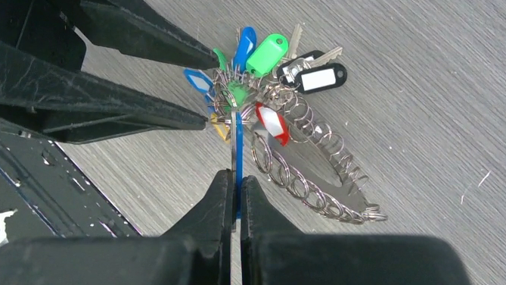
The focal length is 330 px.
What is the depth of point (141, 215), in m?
0.316
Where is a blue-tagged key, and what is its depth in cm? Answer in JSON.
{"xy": [247, 43], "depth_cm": 29.0}
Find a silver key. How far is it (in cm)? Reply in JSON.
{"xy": [330, 56], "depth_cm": 29.5}
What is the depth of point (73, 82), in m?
0.131
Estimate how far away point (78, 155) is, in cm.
32.0
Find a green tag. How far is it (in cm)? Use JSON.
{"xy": [271, 49], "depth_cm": 28.9}
